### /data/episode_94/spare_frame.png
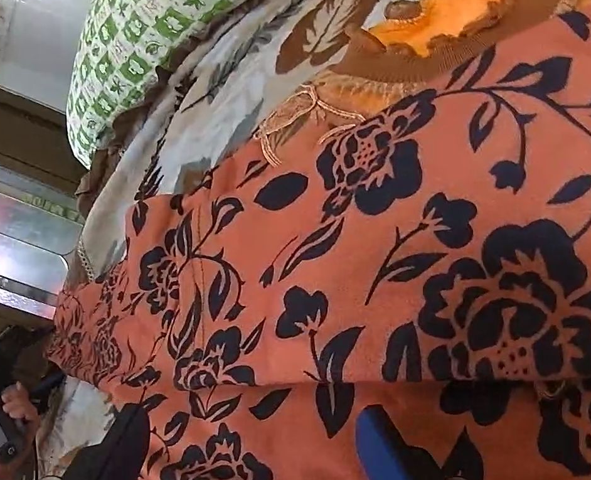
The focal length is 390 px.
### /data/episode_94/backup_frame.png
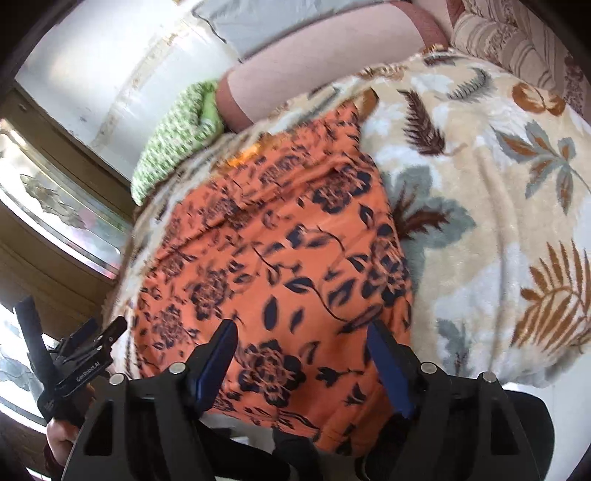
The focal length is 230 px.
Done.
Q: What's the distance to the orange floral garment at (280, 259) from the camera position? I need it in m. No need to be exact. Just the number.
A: 0.24
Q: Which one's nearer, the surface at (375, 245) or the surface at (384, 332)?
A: surface at (384, 332)
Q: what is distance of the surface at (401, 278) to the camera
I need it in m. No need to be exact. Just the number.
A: 0.17
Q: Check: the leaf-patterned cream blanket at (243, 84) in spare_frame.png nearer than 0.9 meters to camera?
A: yes
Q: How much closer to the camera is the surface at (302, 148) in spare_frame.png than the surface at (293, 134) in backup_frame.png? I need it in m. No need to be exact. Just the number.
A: 0.18
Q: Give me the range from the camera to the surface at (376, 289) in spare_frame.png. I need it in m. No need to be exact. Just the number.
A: 0.13
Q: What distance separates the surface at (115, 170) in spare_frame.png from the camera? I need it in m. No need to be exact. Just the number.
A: 0.48
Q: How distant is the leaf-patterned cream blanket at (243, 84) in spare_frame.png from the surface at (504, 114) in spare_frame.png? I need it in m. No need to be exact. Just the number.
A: 0.29
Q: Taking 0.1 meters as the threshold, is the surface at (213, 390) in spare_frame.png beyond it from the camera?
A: yes
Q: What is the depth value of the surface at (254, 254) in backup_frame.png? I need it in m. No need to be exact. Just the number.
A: 0.27
